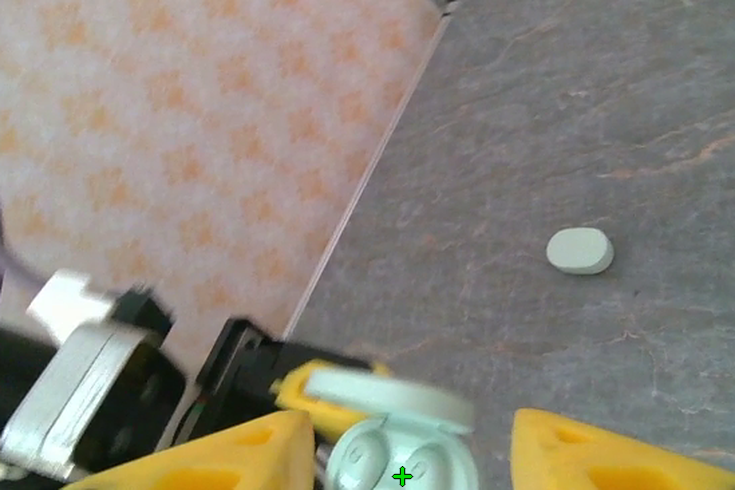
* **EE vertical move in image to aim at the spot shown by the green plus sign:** down
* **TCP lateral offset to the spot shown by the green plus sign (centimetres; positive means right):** -0.3
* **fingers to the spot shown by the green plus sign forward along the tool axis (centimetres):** 5.3
